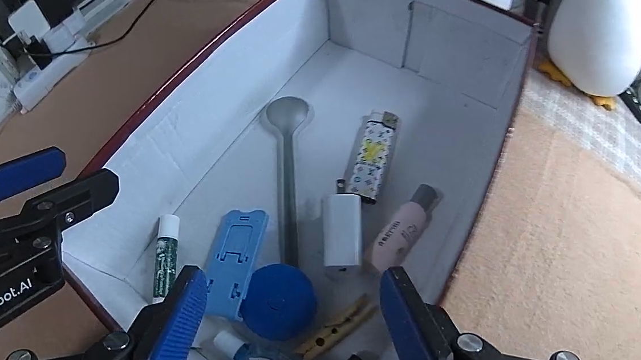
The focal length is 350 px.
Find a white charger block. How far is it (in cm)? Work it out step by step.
Location: (341, 233)
Edge pixels: (323, 231), (362, 230)
Apparent span = sqrt((362 - 323)^2 + (231 - 230)^2) = 39 px
Actual span: about 2.4 cm
Distance = focal length * actual span / apparent span = 350 * 2.4 / 39 = 21.5 cm
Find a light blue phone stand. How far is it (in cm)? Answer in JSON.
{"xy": [233, 256], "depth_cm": 23.0}
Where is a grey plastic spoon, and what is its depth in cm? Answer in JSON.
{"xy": [287, 179], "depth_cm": 27.0}
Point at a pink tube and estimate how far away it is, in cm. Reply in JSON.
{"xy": [401, 233], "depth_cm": 22.0}
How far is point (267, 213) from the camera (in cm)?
25.9
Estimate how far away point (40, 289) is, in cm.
9.4
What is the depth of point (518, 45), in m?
0.22
